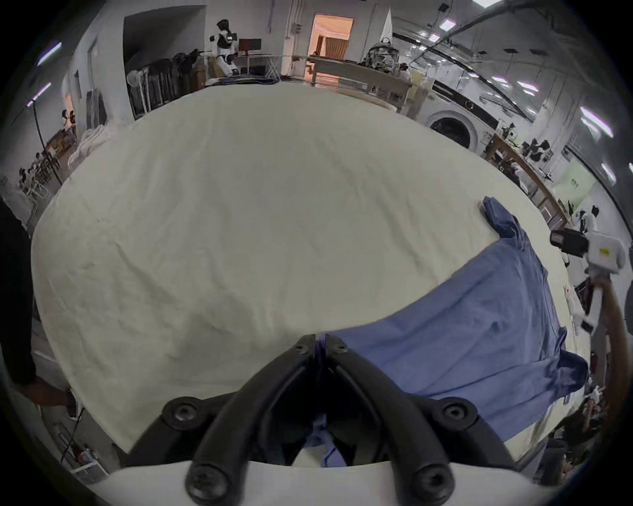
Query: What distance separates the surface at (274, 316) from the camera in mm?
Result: Roughly 148 mm
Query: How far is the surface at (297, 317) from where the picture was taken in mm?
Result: Roughly 151 mm
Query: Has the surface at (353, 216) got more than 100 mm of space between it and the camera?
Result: Yes
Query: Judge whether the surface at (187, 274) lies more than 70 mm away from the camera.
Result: Yes
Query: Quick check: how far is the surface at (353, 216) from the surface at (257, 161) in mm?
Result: Roughly 157 mm
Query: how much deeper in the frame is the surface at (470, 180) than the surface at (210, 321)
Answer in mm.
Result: Roughly 253 mm
